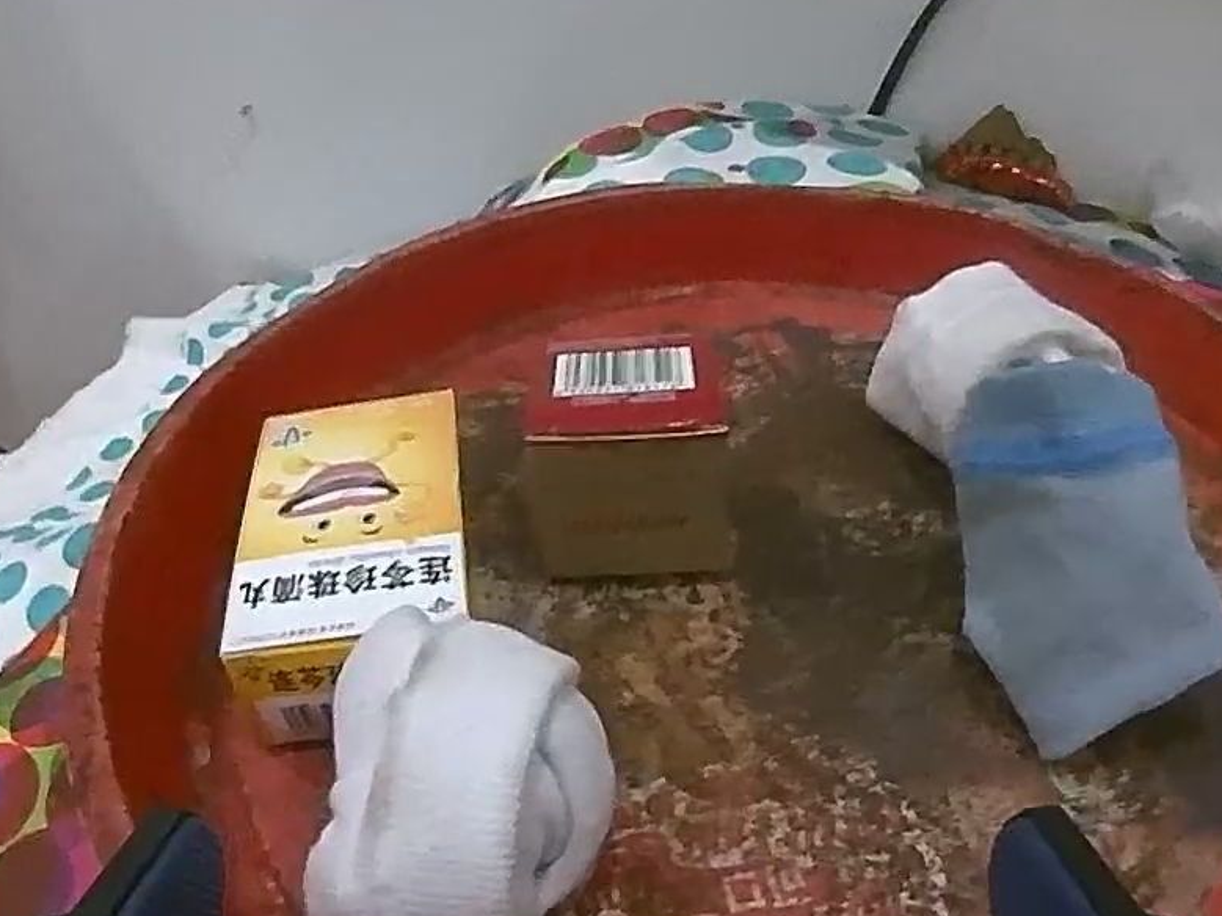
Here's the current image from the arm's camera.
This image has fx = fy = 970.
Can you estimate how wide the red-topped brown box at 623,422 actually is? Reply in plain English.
Maybe 43 millimeters.
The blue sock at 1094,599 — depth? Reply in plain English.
168 millimeters, roughly.
